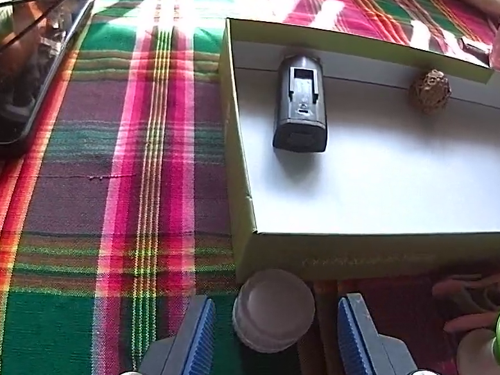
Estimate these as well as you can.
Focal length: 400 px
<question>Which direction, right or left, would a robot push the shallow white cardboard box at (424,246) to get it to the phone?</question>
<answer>left</answer>
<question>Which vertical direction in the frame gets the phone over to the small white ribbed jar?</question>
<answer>down</answer>
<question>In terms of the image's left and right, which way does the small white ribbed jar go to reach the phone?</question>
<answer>left</answer>
